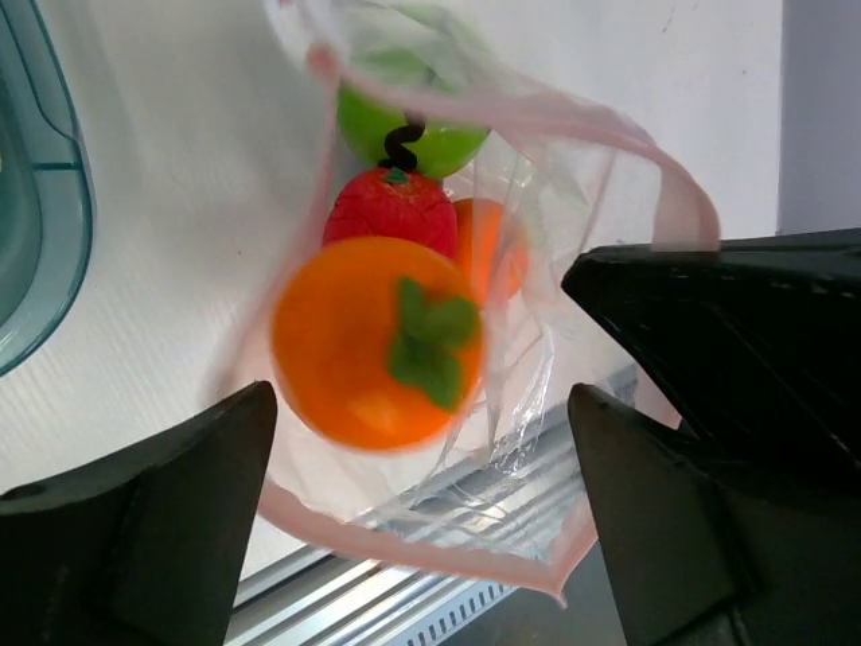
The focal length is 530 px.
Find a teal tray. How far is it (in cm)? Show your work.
Location: (46, 205)
Edges: (47, 37), (47, 338)
Span in the image = 338 - 37 = 301 px
Real span ≈ 11.4 cm
Distance = focal length * real span / span in the image = 530 * 11.4 / 301 = 20.1 cm
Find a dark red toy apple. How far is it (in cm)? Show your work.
Location: (386, 202)
Edges: (335, 203), (455, 216)
Span in the image = sqrt((455 - 335)^2 + (216 - 203)^2) = 121 px
Real span ≈ 5.9 cm
Distance = focal length * real span / span in the image = 530 * 5.9 / 121 = 25.8 cm
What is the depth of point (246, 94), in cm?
29.4
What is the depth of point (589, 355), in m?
0.48
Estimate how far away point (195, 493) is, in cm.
9.8
